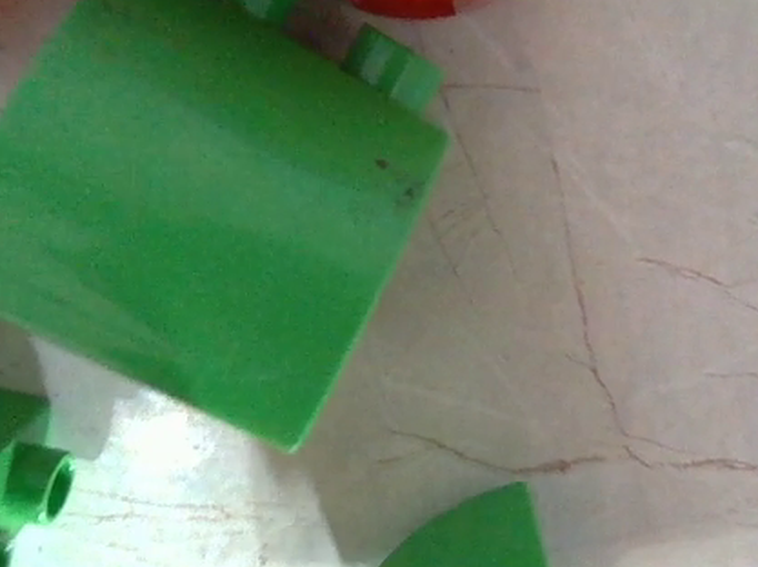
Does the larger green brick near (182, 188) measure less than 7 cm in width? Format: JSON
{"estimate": true}
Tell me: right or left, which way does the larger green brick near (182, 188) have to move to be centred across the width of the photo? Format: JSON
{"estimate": "right"}
